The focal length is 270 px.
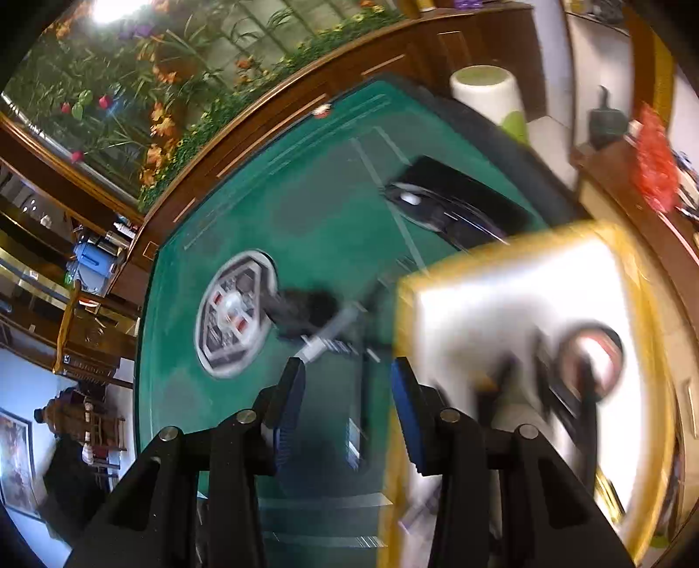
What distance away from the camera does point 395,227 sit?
0.913 ft

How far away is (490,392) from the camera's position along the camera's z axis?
163 millimetres

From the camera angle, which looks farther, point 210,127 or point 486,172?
point 210,127

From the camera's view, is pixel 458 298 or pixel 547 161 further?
pixel 547 161

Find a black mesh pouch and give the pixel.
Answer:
[306, 313]

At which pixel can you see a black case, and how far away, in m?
(455, 206), 0.226 m

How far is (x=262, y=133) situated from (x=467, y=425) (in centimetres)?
133.7

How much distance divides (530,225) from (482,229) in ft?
0.18

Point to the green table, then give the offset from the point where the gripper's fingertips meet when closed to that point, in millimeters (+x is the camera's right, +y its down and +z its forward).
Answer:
(306, 197), offset (-63, -180, 250)

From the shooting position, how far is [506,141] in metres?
0.24

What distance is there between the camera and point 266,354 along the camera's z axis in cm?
29.8

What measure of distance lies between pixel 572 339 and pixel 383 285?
0.18 m

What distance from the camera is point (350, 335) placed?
0.835ft

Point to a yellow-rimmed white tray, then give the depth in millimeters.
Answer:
(404, 332), 196 millimeters

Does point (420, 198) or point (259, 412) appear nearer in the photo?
point (259, 412)

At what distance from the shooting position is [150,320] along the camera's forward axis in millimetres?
536

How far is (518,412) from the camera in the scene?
145mm

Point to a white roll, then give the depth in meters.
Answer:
[487, 94], 0.668 meters

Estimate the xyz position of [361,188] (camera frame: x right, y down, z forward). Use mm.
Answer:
(18, -135, 327)

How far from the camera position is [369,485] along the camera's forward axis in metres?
0.19

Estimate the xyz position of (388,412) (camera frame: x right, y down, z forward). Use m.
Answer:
(0.034, 0.099, 0.208)

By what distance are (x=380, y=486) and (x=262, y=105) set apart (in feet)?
4.29

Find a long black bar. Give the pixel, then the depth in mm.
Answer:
(356, 411), 222 mm
